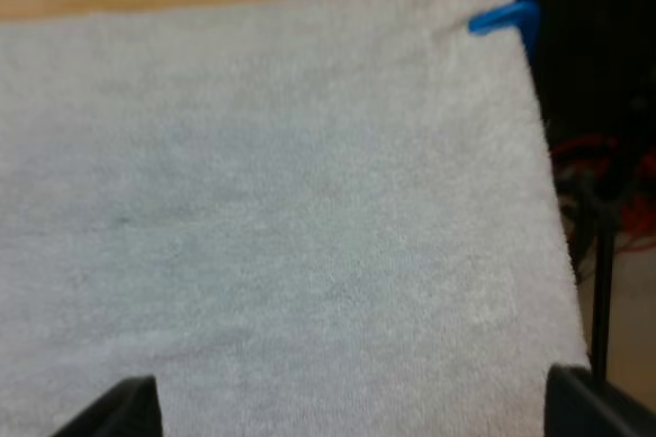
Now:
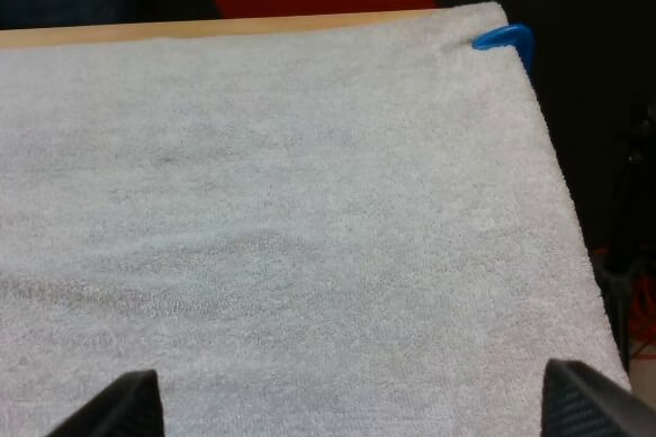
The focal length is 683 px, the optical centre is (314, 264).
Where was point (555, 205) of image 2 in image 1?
[555, 285]
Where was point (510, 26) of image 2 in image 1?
[515, 3]
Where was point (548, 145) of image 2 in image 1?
[550, 193]
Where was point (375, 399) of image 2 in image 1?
out of view
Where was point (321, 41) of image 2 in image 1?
[289, 21]
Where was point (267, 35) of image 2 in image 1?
[224, 12]
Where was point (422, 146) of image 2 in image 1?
[410, 196]
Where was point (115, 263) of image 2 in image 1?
[83, 376]
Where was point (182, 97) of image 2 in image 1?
[132, 117]
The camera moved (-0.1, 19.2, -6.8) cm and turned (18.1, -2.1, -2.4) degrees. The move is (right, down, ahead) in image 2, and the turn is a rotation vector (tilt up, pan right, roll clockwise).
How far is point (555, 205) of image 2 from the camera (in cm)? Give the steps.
In image 1: (555, 285)
Lens distortion: small
With the camera's turn undone = (555, 285) rotated by (-18.1, 2.1, 2.4) degrees = (595, 525)
Disparity in y = 525 - 205 = 320 px
Pixels from centre = 525 - 264 = 261 px
Depth = (focal length * move down - pixels from centre * move ahead) / disparity = (683 * 19.2 - 261 * (-6.8)) / 320 = (13113.6 - (-1774.8)) / 320 = 14888.4 / 320 = 46.5 cm
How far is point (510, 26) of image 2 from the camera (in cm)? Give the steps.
In image 1: (515, 3)
Lens distortion: small
With the camera's turn undone = (515, 3) rotated by (-18.1, 2.1, 2.4) degrees = (535, 237)
Disparity in y = 237 - 26 = 211 px
Pixels from centre = 237 - 264 = -27 px
Depth = (focal length * move down - pixels from centre * move ahead) / disparity = (683 * 19.2 - (-27) * (-6.8)) / 211 = (13113.6 - 183.6) / 211 = 12930 / 211 = 61.3 cm
